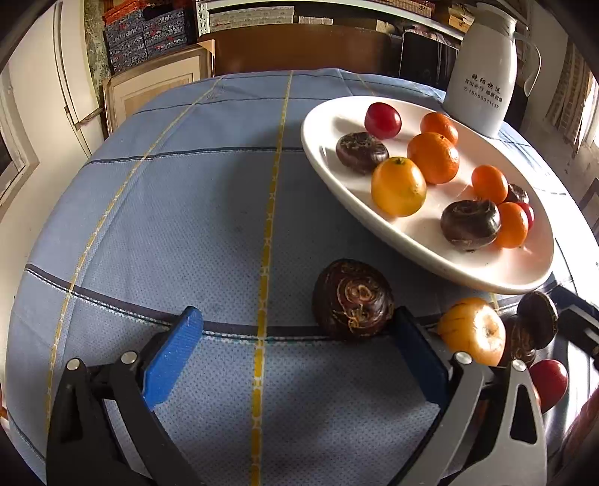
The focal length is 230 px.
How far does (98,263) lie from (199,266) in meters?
0.093

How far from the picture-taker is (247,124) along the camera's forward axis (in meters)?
0.242

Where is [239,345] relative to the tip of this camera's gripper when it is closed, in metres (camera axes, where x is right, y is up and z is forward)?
(-0.028, -0.015, -0.025)

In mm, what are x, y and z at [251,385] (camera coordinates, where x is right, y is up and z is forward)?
(-21, -66, 94)

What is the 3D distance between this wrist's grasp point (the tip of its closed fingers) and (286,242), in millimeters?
39

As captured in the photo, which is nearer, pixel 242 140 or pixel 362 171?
pixel 362 171

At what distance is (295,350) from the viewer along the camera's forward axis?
105 mm

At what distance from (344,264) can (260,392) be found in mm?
74

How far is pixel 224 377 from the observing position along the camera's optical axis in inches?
3.74

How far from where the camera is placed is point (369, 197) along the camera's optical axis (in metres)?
0.151

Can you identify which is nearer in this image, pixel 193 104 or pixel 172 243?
pixel 172 243

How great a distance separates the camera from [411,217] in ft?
0.478

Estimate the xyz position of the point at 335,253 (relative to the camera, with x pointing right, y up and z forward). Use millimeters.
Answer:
(24, -4, 138)

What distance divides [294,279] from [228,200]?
0.081 metres

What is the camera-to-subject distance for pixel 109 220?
0.153m

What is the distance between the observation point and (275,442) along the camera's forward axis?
77mm

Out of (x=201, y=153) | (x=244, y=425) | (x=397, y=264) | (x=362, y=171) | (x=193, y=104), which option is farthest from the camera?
(x=193, y=104)

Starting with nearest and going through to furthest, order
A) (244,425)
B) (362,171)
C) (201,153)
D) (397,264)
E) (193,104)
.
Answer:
1. (244,425)
2. (397,264)
3. (362,171)
4. (201,153)
5. (193,104)

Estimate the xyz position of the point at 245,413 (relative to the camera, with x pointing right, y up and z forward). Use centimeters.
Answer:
(-2.4, -7.8, 8.5)

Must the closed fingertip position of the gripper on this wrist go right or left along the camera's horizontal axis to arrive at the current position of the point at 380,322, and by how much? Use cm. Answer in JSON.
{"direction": "right", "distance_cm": 3.8}

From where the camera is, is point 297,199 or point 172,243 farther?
point 297,199

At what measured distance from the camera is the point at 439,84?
78.0 centimetres

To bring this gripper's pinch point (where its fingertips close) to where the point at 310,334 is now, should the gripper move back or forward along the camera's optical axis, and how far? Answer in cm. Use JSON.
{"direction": "back", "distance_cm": 2.1}

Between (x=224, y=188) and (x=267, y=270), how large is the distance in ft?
0.274

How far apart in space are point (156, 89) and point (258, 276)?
3.919ft

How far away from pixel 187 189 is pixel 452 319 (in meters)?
0.202

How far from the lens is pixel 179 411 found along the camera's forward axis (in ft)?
0.267
